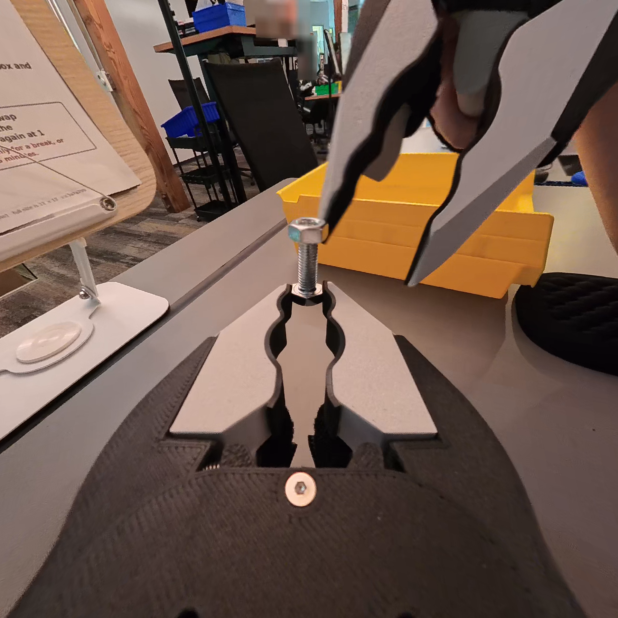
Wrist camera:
### Looking at this photo, is the point at (325, 445) farther from the camera than the point at (279, 586)?
Yes

### Looking at this photo, is the point at (142, 324) farther from the camera than the point at (513, 70)?
Yes

### Looking at this photo, is the point at (181, 234) farther from the camera than the point at (67, 278)?
Yes

### what is distance of the point at (493, 427) to the camera
[centimeters]
19.1 centimeters

